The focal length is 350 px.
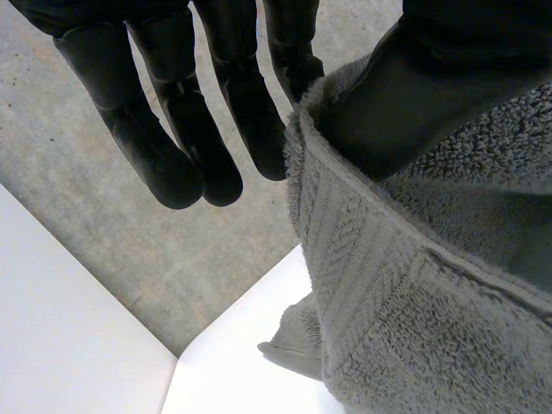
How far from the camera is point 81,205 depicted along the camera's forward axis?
0.662 meters

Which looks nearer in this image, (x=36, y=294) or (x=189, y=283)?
(x=36, y=294)

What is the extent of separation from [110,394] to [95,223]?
1.061 ft

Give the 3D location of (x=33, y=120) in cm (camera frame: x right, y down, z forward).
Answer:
(-45.5, -16.3, 64.2)

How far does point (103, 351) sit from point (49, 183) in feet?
1.111

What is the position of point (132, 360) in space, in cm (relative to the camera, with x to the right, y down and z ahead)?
(-23.9, 25.8, 56.9)

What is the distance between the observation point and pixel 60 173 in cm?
65.4

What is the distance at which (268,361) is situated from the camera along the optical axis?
413 millimetres

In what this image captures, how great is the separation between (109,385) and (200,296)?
0.797ft

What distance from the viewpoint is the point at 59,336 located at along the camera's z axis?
480mm

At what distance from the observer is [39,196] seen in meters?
0.652

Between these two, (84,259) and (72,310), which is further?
(84,259)

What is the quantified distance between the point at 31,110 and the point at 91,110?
0.355ft

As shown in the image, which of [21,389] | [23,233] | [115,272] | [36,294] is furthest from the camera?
[115,272]

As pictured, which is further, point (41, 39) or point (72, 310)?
point (41, 39)

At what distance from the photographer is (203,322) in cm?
70.4

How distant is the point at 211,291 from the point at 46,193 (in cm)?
36.8

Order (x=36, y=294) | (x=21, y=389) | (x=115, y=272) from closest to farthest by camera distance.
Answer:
(x=21, y=389)
(x=36, y=294)
(x=115, y=272)

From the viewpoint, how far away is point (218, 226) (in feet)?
2.281

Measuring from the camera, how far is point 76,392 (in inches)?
17.10

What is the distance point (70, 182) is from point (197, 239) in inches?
10.47

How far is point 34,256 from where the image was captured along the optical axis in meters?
0.565

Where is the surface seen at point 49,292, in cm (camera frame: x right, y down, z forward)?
(-35.3, 13.4, 53.1)
